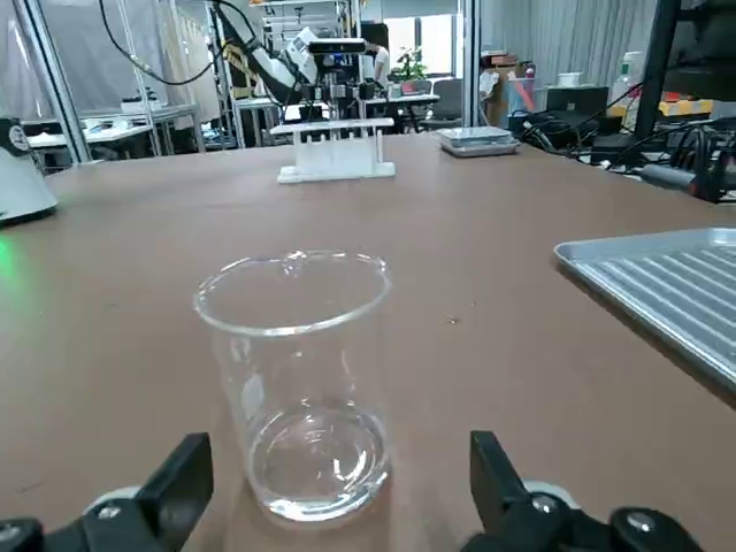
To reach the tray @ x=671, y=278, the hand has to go right.
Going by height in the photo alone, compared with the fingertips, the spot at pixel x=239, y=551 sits lower.
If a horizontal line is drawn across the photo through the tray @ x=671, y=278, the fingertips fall below it.
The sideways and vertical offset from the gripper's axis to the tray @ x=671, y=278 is 26 cm to the right and 3 cm up.
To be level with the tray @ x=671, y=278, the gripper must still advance 22 cm.
